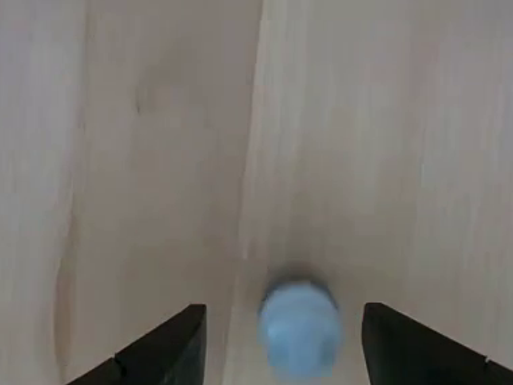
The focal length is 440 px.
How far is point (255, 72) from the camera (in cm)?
12.2
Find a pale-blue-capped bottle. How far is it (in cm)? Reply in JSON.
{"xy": [297, 327], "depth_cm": 9.1}
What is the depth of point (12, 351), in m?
0.134
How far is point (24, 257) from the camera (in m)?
0.131
